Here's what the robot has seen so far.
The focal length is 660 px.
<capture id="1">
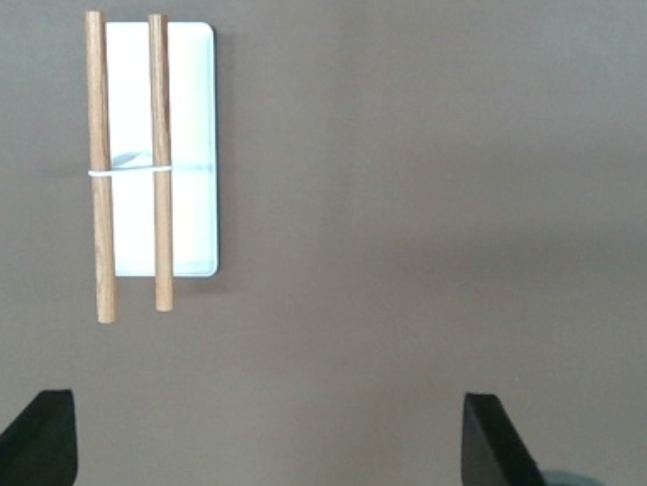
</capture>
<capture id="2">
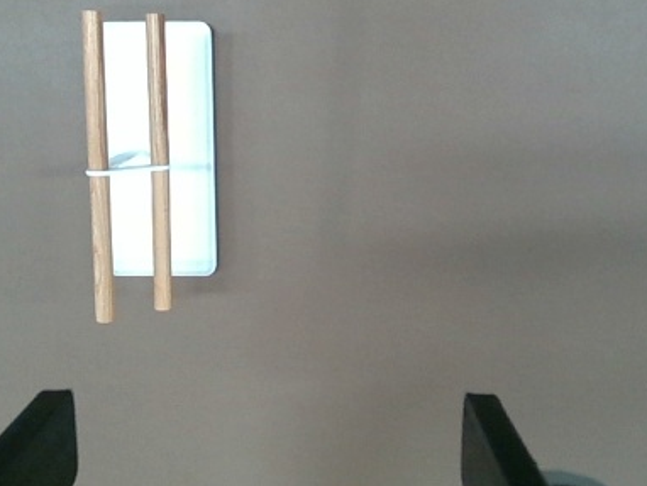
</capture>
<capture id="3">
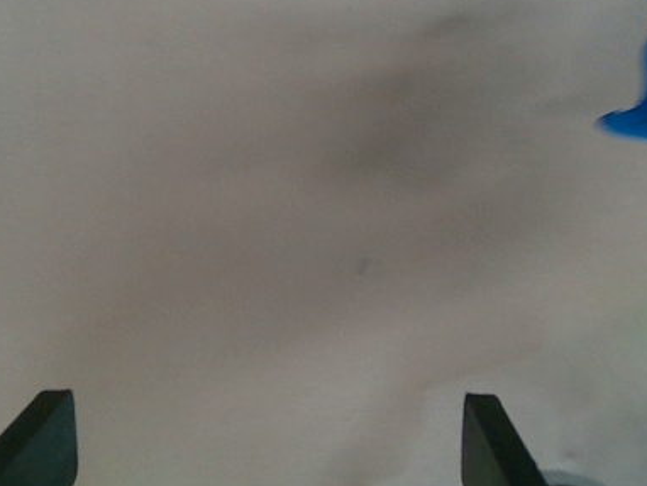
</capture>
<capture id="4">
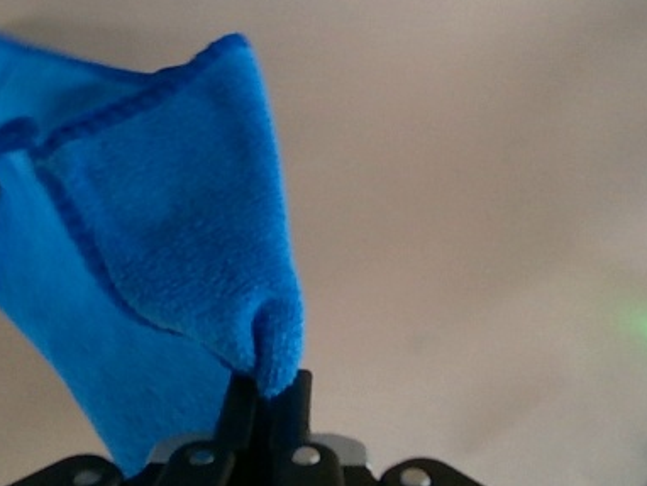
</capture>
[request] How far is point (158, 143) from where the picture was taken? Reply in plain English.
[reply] It's about 0.175m away.
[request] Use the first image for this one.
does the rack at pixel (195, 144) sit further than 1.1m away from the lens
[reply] No
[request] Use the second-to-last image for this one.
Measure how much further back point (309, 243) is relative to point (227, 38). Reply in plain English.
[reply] Looks like 0.101m.
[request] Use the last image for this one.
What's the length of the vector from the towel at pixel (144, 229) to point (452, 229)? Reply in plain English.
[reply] The distance is about 0.463m.
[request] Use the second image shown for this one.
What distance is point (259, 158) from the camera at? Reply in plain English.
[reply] The camera is 0.626m from point (259, 158).
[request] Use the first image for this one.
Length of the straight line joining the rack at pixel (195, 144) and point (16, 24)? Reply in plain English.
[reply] Roughly 0.202m in a straight line.
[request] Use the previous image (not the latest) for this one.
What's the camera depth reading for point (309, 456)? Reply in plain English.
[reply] Looks like 0.747m.
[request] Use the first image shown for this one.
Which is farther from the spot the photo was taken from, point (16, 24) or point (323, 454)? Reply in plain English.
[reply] point (323, 454)
